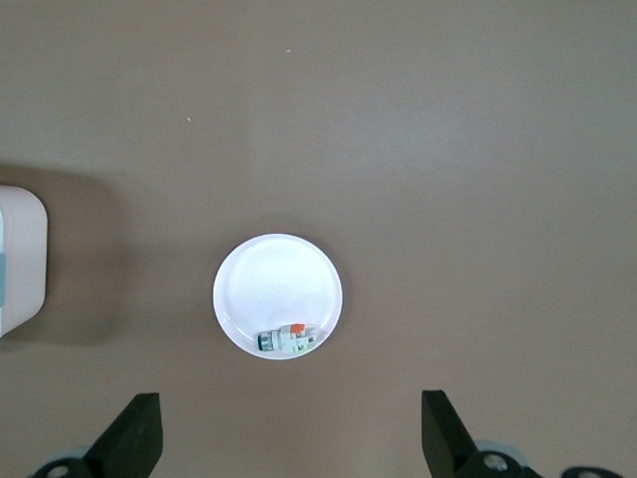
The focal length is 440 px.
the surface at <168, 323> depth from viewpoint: 0.65 m
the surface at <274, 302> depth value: 0.64 m
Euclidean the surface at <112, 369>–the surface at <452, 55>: 0.67 m
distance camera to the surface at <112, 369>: 0.66 m
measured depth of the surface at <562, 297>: 0.64 m
